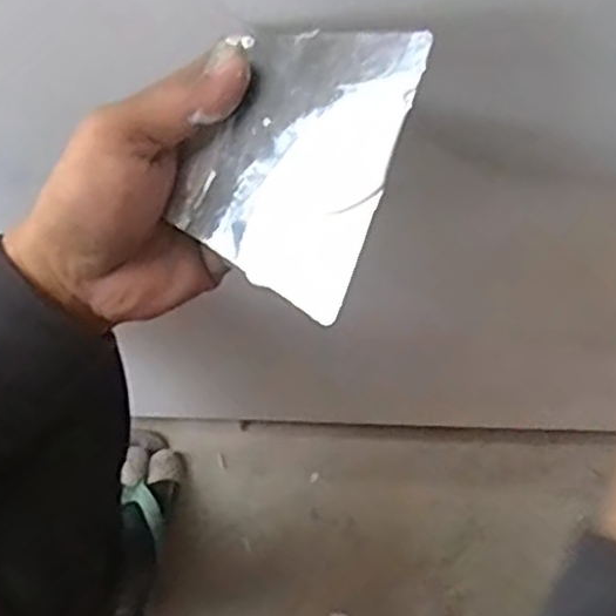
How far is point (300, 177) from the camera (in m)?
0.309
